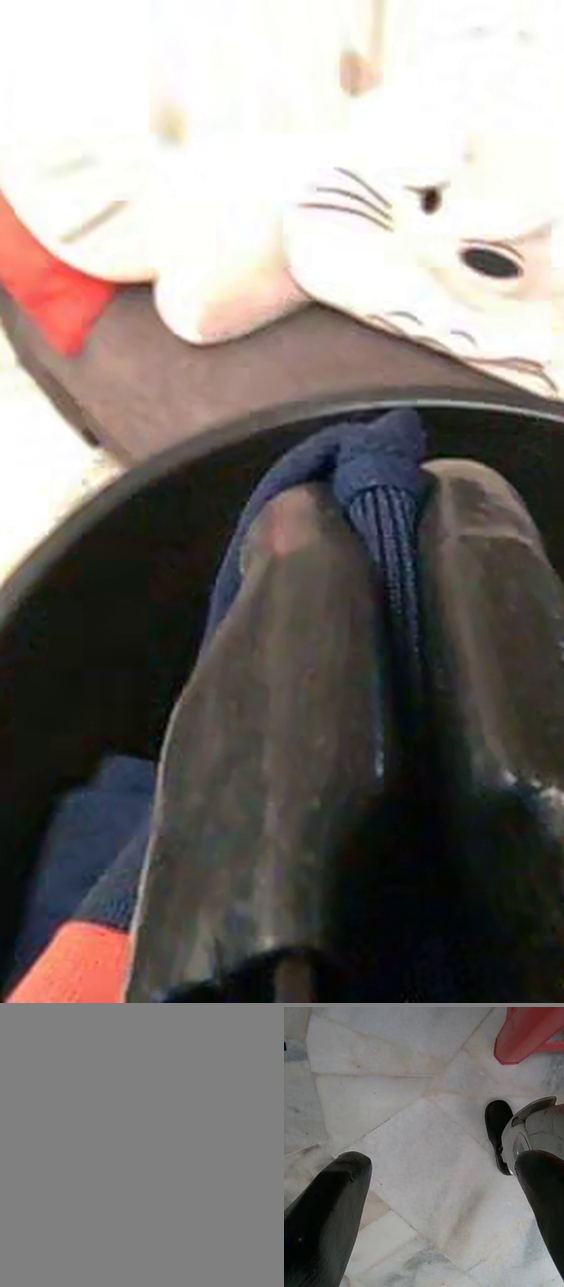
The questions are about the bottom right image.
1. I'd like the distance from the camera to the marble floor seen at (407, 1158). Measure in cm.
The marble floor seen at (407, 1158) sits about 65.8 centimeters away.
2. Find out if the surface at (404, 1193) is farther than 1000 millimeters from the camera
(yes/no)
No
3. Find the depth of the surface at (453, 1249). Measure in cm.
About 68.7 centimeters.
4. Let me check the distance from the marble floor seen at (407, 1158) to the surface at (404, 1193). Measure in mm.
Best guess: 103 millimeters.
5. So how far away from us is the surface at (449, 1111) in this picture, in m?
Roughly 0.616 meters.
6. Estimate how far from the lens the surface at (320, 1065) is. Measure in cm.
That's 64.7 centimeters.
